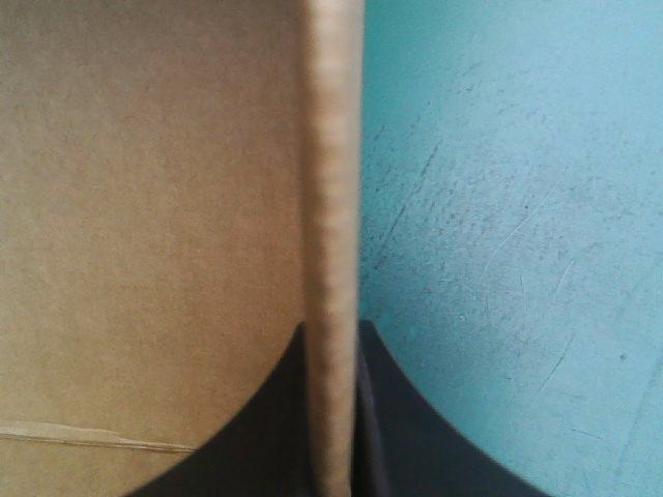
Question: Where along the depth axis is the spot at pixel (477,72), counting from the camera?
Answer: approx. 40.4 centimeters

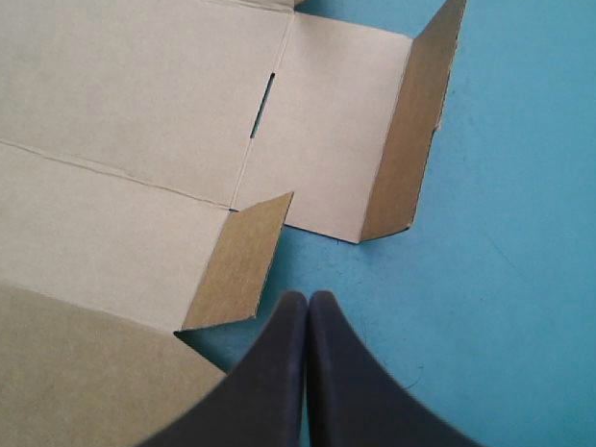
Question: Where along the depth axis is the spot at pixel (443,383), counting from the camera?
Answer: approx. 34.0 centimeters

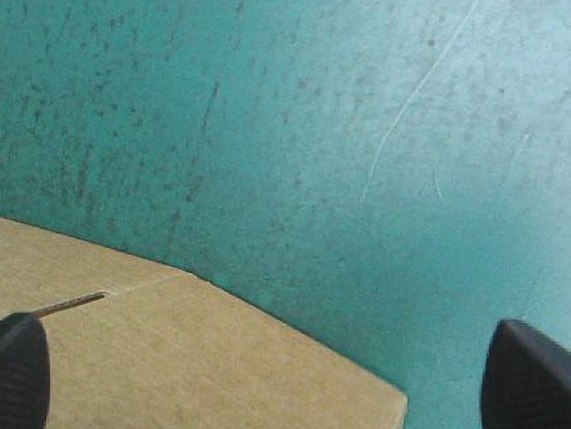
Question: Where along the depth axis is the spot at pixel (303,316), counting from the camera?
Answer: approx. 26.8 centimeters

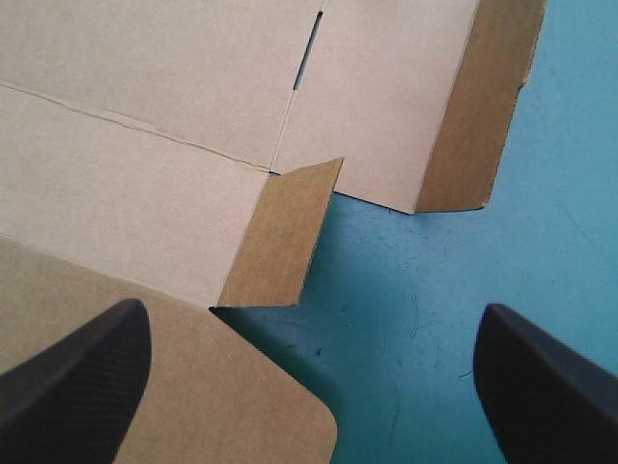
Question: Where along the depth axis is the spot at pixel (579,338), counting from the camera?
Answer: approx. 30.4 centimeters

